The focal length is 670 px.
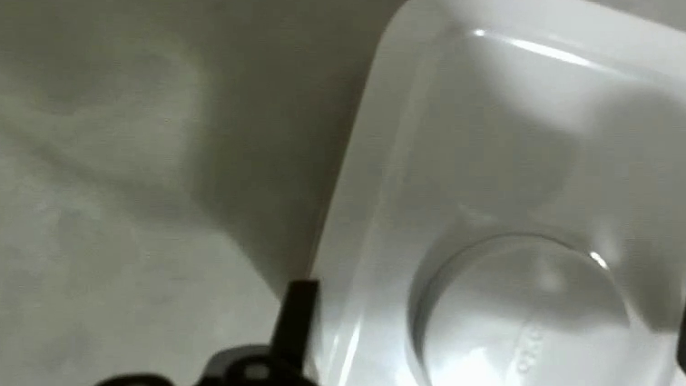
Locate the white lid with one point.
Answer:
(536,145)

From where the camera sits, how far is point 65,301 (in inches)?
13.04

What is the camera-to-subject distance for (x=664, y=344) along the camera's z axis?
15.9cm

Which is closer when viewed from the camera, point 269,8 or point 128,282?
point 269,8

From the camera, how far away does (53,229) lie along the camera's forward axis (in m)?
0.325

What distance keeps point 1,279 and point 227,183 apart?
118 mm

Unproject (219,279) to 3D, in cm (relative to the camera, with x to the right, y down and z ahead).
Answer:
(-6.1, 4.3, 33.0)

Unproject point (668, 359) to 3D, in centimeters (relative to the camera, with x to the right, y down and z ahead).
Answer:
(8.1, 4.1, 15.9)

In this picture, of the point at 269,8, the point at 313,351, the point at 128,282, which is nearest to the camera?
the point at 313,351

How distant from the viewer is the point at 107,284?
0.330 meters

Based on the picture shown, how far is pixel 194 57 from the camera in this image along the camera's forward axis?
0.313 meters

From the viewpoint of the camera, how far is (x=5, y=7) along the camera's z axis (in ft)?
1.011

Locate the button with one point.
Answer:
(527, 335)

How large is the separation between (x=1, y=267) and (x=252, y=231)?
0.120 meters

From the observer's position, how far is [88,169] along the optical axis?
0.321m

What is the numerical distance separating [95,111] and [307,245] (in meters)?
0.115

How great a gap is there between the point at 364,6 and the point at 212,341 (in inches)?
7.03

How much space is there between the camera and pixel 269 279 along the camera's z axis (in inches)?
13.00

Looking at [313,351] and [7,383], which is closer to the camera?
[313,351]
